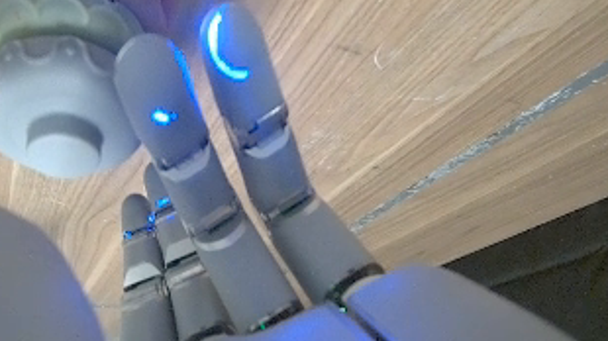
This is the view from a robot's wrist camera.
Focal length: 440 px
> In the actual world, the point at (410, 91) is how far from the point at (385, 132) (centimetres)? Reply in plain English.
About 4.6 cm apart.
> Of the grey top disk located at (59, 81) and the point at (385, 185), which sits deeper in the scene? Reply in plain English.
The point at (385, 185).
> Give me the direct distance from the point at (63, 185) to the grey top disk located at (59, 81). (in centimetres) Reply in plain English.
That's roughly 24.0 cm.
> Depth order question: does the point at (410, 91) come after the point at (67, 236) going away from the camera?
no
> The point at (567, 53) — depth (centimetres)? Reply in plain English.
I'd say 34.0 cm.
> distance camera the point at (385, 132)
(in centimetres) Reply in plain English.
37.0 cm, roughly.
> Tell me the distance from the viewpoint to the point at (505, 267). (in centimetres) Reply in plain English.
I'd estimate 65.0 cm.
